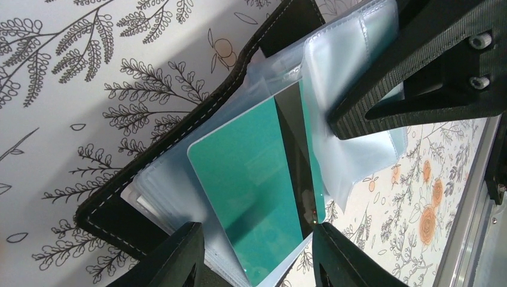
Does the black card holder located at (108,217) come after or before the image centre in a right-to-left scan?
after
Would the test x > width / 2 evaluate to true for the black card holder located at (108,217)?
no
